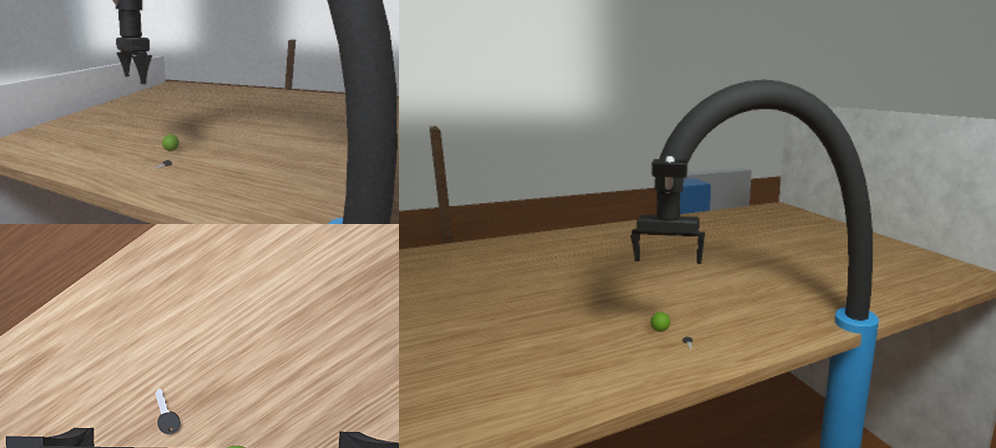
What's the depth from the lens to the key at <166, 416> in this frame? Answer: approximately 34.8 centimeters
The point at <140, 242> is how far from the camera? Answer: approximately 34.2 centimeters
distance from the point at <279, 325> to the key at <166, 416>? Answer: approximately 12.6 centimeters
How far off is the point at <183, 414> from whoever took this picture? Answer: approximately 35.2 centimeters
